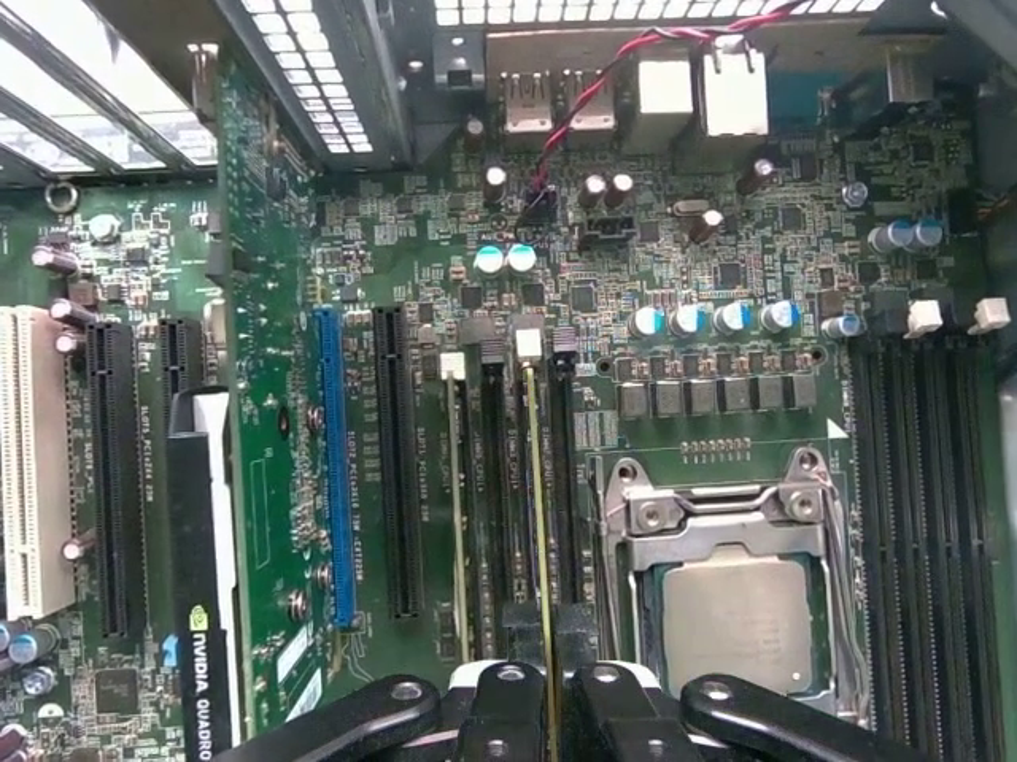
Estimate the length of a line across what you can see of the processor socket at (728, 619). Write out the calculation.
Actual size ≈ 4.4 cm
Edges: (662, 621), (810, 617)
Apparent size = √((810 - 662)² + (621 - 617)²) = 148 px
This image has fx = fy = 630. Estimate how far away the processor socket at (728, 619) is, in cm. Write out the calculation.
Distance from the camera = focal length × actual size / apparent size = 630 × 4.4 / 148 = 18.7 cm
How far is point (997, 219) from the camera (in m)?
0.191
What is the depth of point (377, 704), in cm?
9.6
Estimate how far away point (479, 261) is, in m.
0.182
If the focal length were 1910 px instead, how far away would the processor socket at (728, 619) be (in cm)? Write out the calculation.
Distance from the camera = focal length × actual size / apparent size = 1910 × 4.4 / 148 = 56.8 cm
